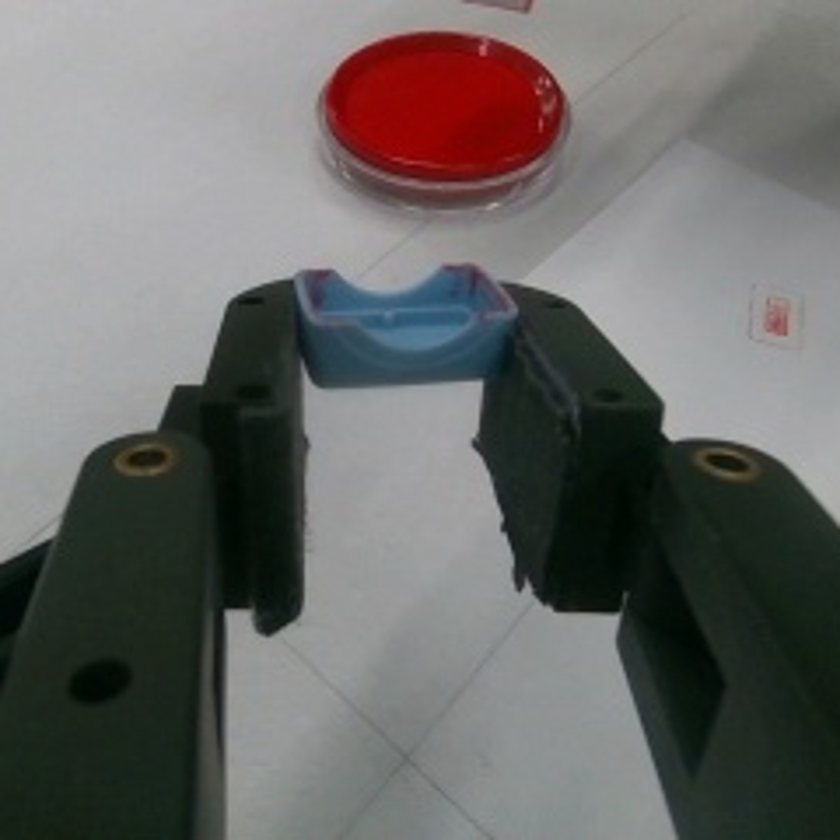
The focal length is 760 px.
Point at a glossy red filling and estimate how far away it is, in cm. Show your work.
Location: (442, 117)
Opposite edges: (327, 106), (561, 106)
Size in pixels = 561 - 327 = 234 px
Actual size ≈ 7.4 cm
Depth = focal length * actual size / size in pixels = 760 * 7.4 / 234 = 24.0 cm
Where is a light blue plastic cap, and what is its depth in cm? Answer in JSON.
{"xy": [400, 334], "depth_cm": 8.2}
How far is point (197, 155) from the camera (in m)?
0.250
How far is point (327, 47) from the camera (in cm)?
28.5
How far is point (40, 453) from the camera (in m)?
0.185
